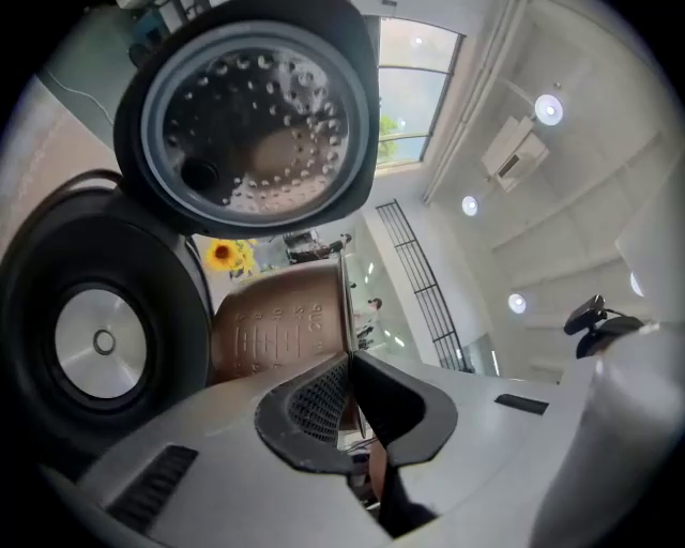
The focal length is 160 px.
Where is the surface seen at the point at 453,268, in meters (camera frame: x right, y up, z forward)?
(3.208, 0.137, 4.467)

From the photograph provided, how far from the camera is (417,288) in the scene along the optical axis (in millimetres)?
4408

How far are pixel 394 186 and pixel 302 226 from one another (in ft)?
16.750

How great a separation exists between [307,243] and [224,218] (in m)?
3.816

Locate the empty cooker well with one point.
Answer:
[102, 343]

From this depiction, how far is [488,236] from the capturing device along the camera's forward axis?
4.074 metres

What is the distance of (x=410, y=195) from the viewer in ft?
16.390

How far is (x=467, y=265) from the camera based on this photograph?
14.602 ft

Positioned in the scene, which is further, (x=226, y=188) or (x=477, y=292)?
(x=477, y=292)

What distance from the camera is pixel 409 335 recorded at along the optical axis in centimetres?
424.4

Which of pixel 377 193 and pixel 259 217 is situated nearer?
pixel 259 217

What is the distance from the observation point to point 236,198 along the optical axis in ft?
0.565

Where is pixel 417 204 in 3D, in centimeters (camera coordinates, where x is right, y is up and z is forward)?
(236.7, 230.2, 504.3)

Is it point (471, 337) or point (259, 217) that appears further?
point (471, 337)

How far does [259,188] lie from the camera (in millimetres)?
172

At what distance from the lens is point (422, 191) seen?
4.949 metres

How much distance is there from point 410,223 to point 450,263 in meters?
1.771

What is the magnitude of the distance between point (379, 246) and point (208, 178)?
4697 millimetres

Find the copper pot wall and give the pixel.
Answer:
[279, 328]
